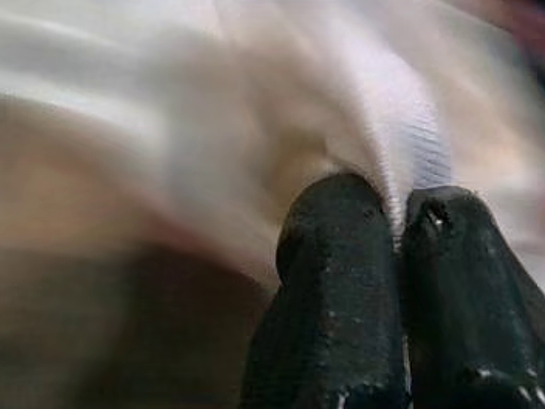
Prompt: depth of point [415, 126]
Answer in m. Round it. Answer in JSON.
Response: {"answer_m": 0.09}

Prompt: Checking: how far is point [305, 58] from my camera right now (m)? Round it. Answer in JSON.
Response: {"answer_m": 0.10}

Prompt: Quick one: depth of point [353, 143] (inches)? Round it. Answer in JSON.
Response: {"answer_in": 4}

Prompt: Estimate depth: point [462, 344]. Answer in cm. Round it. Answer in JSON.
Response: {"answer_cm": 6}

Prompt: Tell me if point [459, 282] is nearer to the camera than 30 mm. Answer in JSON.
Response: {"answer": false}

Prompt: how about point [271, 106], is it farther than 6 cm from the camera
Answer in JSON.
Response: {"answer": true}

